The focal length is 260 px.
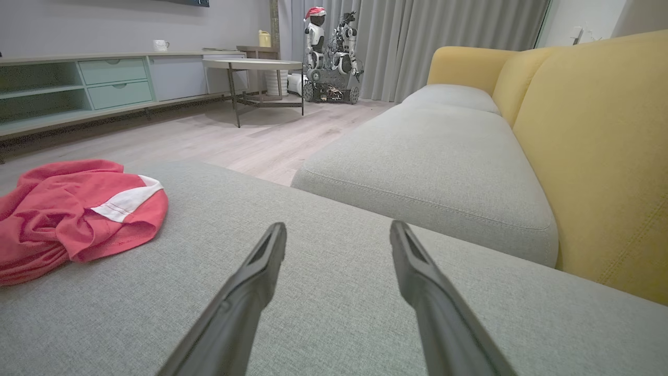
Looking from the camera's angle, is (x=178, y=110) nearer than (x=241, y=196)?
No

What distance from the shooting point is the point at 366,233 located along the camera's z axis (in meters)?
0.324

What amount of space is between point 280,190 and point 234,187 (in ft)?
0.244

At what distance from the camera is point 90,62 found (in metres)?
1.520

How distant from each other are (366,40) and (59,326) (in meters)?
3.878

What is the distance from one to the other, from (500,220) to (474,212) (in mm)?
45

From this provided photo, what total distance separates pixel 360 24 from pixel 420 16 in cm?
73.1

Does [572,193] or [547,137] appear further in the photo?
[547,137]

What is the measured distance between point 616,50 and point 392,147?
0.511 metres

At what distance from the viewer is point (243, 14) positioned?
2767 millimetres

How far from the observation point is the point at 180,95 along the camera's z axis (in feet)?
6.883

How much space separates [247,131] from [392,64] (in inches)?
91.01

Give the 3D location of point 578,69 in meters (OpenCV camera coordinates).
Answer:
(0.646, -0.372, 0.649)

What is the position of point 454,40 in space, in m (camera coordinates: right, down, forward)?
(1.375, -1.943, 2.905)

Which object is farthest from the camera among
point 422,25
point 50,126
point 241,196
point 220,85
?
point 422,25

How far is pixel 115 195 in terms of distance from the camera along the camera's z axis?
31.1 cm

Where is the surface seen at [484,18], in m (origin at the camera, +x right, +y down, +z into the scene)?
(1.619, -2.076, 2.704)

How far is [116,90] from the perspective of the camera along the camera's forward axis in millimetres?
1689

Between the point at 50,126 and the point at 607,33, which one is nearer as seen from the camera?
the point at 607,33

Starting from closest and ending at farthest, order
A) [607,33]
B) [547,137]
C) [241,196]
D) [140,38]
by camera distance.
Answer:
[241,196] < [547,137] < [607,33] < [140,38]

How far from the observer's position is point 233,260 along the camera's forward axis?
262 millimetres

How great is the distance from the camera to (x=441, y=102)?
55.58 inches

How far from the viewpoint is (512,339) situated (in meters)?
0.202
